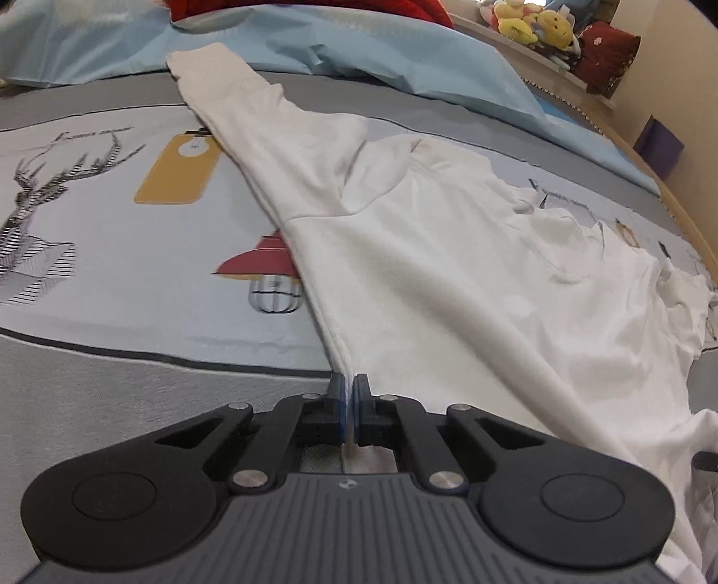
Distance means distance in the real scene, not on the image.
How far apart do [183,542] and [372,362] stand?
0.399ft

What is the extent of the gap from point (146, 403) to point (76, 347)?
0.054 m

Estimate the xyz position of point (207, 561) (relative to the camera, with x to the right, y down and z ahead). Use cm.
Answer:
(-2.5, 3.8, 4.0)

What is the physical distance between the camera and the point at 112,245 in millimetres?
162

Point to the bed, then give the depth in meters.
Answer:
(112, 387), 0.124 meters

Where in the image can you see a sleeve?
(251, 117)

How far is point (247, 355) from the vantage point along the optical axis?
15.2cm

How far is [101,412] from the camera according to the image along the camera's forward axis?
114mm

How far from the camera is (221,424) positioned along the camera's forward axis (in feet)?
0.284

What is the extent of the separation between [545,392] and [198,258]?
20.3cm

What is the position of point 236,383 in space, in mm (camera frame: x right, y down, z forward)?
(-59, 28, 144)

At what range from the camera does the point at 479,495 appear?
0.061m

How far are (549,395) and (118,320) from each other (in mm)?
228

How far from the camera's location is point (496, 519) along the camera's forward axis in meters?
0.051

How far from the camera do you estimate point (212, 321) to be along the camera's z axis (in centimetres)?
15.7

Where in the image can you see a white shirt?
(449, 270)

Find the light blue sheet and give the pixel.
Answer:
(359, 45)

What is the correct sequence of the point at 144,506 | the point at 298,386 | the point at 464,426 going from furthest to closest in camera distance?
1. the point at 298,386
2. the point at 464,426
3. the point at 144,506

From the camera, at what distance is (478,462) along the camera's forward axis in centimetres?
7.8

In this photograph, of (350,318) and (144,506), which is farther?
(350,318)

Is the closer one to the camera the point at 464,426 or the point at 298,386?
the point at 464,426
